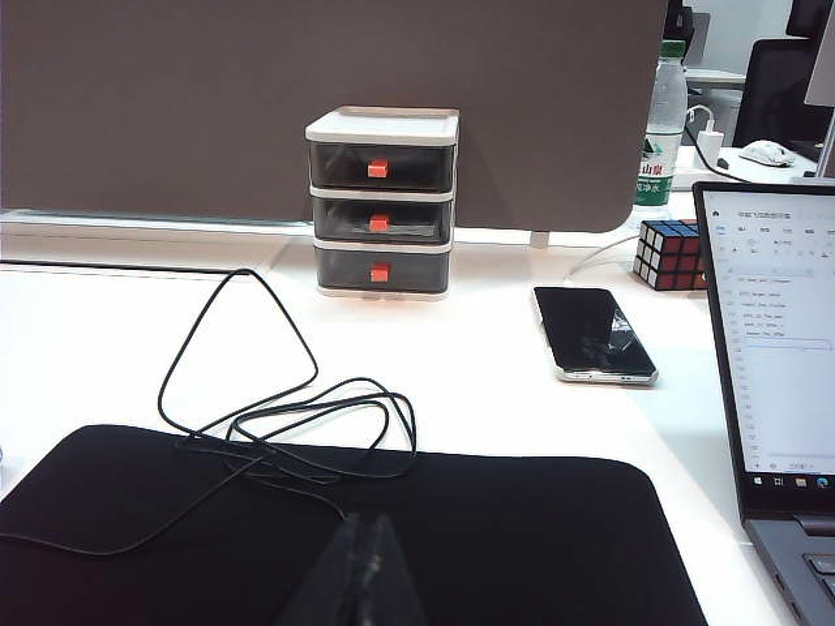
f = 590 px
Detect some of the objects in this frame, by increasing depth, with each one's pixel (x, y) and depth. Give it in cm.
black desk mat: [484, 540], 30.5 cm
black cable: [262, 461], 32.7 cm
gray laptop: [769, 251], 37.3 cm
black smartphone: [590, 339], 49.5 cm
small drawer organizer: [382, 183], 53.9 cm
rubik's cube: [668, 258], 60.2 cm
plastic water bottle: [668, 107], 73.7 cm
white power adapter: [709, 141], 96.7 cm
white computer mouse: [763, 151], 115.6 cm

